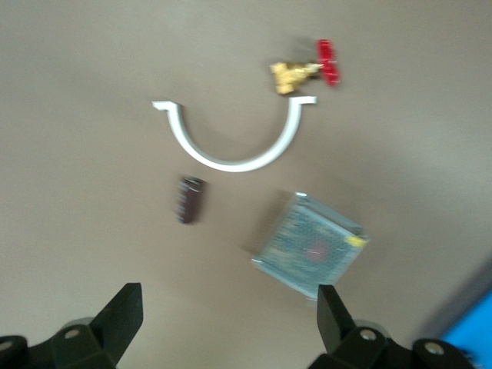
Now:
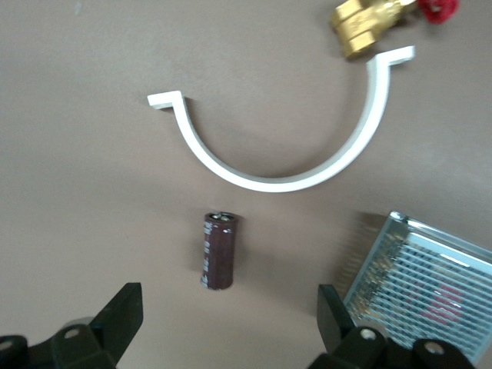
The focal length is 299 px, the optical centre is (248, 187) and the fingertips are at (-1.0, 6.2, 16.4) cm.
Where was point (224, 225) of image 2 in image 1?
[195, 187]
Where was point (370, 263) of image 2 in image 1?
[282, 222]
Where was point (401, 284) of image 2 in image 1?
[296, 237]
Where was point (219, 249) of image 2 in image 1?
[191, 201]
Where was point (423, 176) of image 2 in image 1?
[319, 173]
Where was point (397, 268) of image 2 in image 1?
[295, 228]
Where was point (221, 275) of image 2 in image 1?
[190, 216]
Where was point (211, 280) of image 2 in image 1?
[185, 219]
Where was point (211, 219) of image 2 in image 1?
[187, 182]
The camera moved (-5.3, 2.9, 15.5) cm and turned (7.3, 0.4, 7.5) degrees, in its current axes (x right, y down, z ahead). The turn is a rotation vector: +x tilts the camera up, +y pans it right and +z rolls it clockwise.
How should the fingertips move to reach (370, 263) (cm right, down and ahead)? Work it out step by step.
Match in image 1: (282, 222)
Lens distortion: small
With the camera's turn undone = (282, 222) rotated by (-7.3, -0.4, -7.5) degrees = (288, 256)
Disparity in x = 288 − 370 = -82 px
Pixels from centre = 288 − 248 = 40 px
Depth = (focal length × move right − pixels from centre × move ahead) / disparity = (299 × (-5.3) − 40 × 15.5) / (-82) = (-1584.7 − 620) / (-82) = -2204.7 / (-82) = 26.9 cm
Right of the camera = (x − centre x) × depth / focal length = (370 − 248) × 26.9 / 299 = 11.0 cm
Down from the camera = (y − centre y) × depth / focal length = (263 − 187) × 26.9 / 299 = 6.8 cm
Offset = (right, down, depth) − fingertips = (11.0, 6.8, 26.9) − (-1.0, 6.2, 16.4) = (12.0, 0.6, 10.5) cm
Is that point where the fingertips would close? no
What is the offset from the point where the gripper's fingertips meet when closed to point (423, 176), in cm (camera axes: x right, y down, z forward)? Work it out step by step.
Match in image 1: (319, 173)
Lens distortion: small
With the camera's turn undone = (319, 173) rotated by (-7.3, -0.4, -7.5) degrees = (317, 202)
Disparity in x = 317 − 423 = -106 px
Pixels from centre = 317 − 248 = 69 px
Depth = (focal length × move right − pixels from centre × move ahead) / disparity = (299 × (-5.3) − 69 × 15.5) / (-106) = (-1584.7 − 1069.5) / (-106) = -2654.2 / (-106) = 25.0 cm
Right of the camera ≈ 14.8 cm
Down from the camera ≈ -1.0 cm
Offset = (right, down, depth) − fingertips = (14.8, -1.0, 25.0) − (-1.0, 6.2, 16.4) = (15.8, -7.2, 8.6) cm
Is that point where the fingertips would close? no
